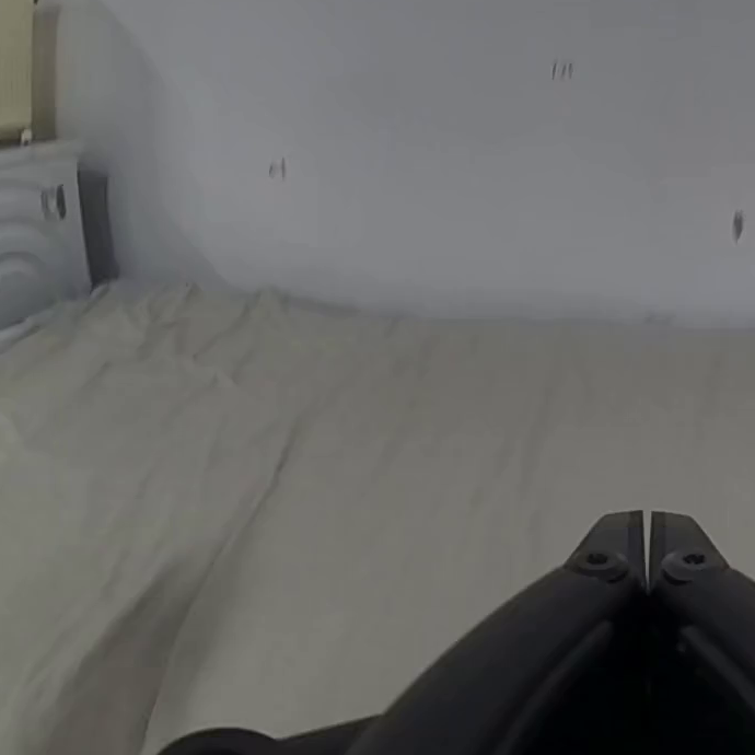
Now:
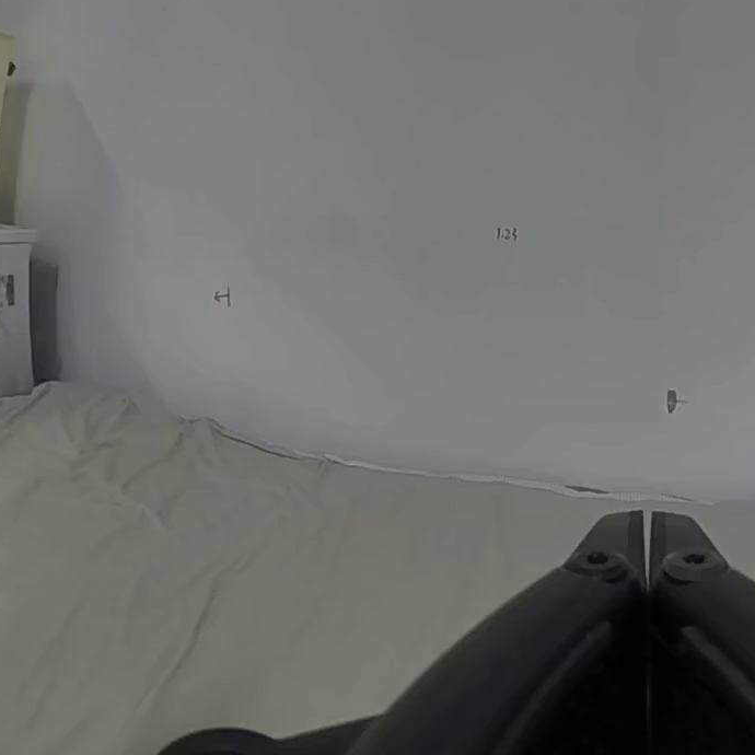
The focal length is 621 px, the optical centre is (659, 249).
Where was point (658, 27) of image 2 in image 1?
out of view
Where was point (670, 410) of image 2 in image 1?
[735, 236]
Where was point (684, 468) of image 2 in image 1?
[752, 295]
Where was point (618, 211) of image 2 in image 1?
[674, 38]
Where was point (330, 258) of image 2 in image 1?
[385, 112]
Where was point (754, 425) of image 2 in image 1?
out of view
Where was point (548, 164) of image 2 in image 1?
out of view
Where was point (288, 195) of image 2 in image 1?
[336, 56]
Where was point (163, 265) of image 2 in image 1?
[214, 147]
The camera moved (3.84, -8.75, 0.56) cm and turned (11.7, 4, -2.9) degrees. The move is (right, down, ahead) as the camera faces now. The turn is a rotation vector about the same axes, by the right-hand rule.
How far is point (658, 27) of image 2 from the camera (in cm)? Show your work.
Match in image 1: out of view, so can't triangulate
Estimated depth ≈ 116.3 cm
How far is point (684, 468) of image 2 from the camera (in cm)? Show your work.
Match in image 1: (752, 295)
Lens distortion: too large to triangulate
Estimated depth ≈ 116.3 cm
